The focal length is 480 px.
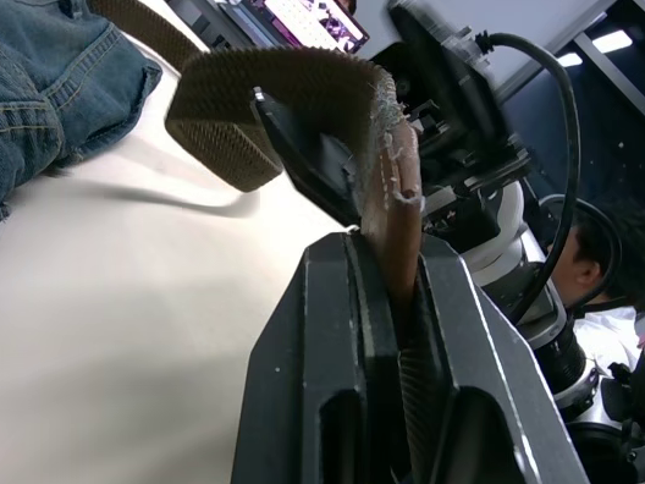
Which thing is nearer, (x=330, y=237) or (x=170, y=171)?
(x=330, y=237)

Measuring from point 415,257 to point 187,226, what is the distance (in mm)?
215

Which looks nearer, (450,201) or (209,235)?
(450,201)

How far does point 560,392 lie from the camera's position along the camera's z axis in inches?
12.16

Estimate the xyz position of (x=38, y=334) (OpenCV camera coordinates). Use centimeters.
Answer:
(-9.2, 3.0, 15.5)

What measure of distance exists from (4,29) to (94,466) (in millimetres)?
205

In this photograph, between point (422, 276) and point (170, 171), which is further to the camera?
point (170, 171)

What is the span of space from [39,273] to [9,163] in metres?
0.04

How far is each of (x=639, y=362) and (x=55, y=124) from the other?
0.38 meters

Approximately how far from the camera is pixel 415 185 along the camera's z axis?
6.8 centimetres

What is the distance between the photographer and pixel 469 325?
6.3 cm

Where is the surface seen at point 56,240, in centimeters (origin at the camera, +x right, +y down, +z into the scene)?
(-10.3, -0.1, 18.7)

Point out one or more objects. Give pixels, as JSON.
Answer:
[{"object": "strap", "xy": [315, 108]}]

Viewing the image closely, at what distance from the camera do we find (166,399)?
17.6cm

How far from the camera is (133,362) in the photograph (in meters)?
0.18

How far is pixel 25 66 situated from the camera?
0.692 ft

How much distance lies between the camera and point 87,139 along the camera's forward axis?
0.25 metres

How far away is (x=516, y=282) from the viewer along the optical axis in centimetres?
28.6
